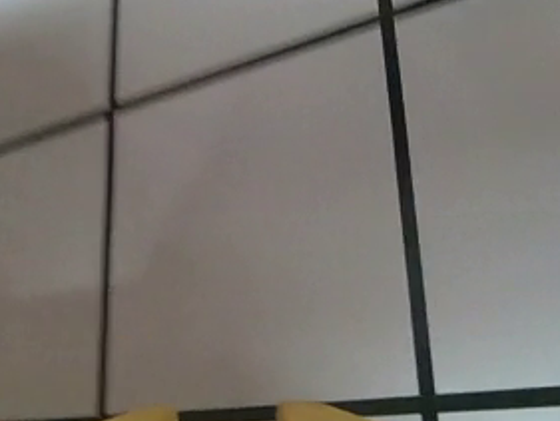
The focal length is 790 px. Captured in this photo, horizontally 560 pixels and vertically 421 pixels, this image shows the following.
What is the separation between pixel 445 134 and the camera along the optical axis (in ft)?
0.64

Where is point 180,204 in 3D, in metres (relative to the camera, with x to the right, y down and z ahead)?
(-0.030, -0.002, 0.235)

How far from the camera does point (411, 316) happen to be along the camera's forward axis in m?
0.19

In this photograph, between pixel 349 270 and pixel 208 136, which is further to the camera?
pixel 208 136

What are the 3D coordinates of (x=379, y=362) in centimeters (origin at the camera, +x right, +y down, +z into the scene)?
(2.3, 3.5, 19.1)

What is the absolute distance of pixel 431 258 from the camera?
0.623ft

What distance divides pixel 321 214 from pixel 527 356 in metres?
0.06

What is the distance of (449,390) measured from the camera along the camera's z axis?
181mm

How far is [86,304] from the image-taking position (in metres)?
0.24

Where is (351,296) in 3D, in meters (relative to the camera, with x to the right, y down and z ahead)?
(0.017, 0.021, 0.198)

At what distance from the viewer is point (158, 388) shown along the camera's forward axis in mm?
223

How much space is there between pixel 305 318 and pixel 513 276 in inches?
2.06

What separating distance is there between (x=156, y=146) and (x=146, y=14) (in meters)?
0.05

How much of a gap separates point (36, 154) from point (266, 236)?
0.11 metres

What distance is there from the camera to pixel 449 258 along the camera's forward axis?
0.617ft

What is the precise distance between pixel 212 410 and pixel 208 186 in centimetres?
6.3

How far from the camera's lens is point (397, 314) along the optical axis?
191mm

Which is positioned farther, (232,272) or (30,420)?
(30,420)

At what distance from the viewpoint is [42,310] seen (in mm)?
254

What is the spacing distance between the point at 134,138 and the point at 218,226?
0.05 m
